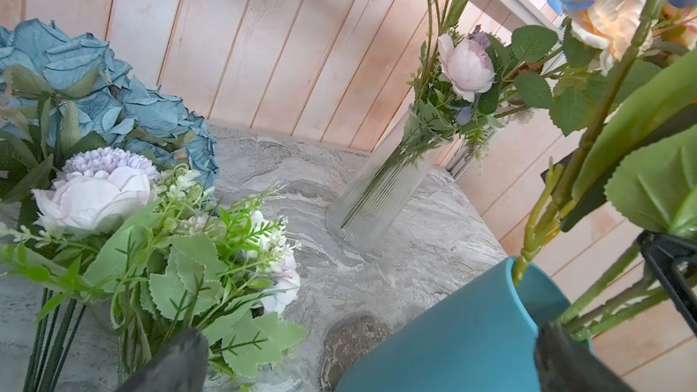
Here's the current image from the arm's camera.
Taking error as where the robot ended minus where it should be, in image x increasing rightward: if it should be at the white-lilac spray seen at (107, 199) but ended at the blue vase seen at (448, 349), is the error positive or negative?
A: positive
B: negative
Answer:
A: positive
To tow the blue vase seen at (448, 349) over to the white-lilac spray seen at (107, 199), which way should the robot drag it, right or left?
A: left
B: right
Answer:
A: left
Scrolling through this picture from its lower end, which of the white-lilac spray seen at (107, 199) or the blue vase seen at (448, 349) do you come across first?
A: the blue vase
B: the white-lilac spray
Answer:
A: the blue vase
